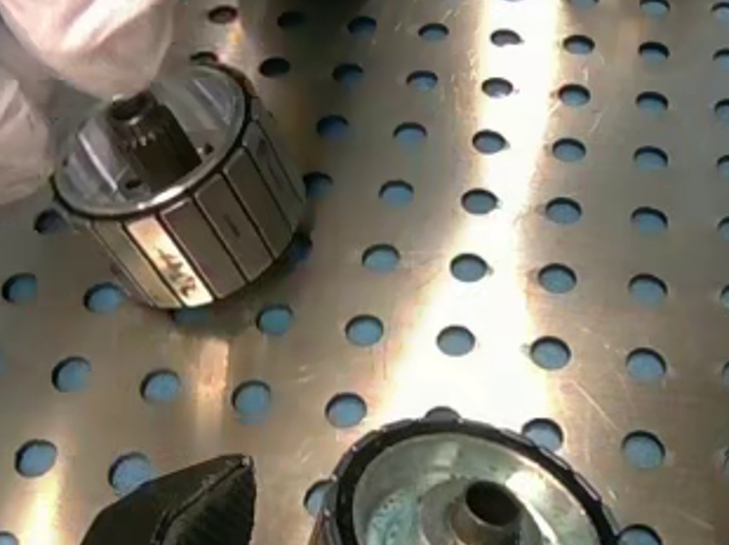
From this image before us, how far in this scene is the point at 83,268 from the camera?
0.529 ft

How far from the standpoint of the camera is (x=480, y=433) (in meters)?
0.11

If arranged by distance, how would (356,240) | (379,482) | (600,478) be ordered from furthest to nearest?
(356,240)
(600,478)
(379,482)

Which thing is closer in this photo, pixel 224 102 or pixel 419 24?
pixel 224 102

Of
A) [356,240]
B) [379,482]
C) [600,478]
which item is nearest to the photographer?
[379,482]

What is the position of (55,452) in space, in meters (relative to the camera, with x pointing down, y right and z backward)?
(0.027, -0.047, -0.140)

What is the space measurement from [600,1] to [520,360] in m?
0.09

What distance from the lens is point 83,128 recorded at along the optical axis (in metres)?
0.15

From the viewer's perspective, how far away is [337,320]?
0.496 feet

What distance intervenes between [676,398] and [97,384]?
90 mm

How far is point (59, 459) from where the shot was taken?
0.14m

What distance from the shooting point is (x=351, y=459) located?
0.11 meters

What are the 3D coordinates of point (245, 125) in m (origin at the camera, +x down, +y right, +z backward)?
(-0.022, -0.018, -0.146)

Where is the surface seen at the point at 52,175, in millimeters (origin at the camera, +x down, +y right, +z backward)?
(-15, -49, -149)

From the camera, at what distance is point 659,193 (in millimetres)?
163

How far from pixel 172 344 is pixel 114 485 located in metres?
0.03

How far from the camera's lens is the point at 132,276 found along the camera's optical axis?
0.490ft

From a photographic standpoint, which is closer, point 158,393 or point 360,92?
point 158,393

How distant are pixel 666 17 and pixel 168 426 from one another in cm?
12.9

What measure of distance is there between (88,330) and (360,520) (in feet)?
0.23

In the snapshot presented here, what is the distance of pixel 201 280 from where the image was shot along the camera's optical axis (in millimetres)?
148

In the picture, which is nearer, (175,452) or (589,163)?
(175,452)

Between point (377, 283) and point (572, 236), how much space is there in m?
0.04
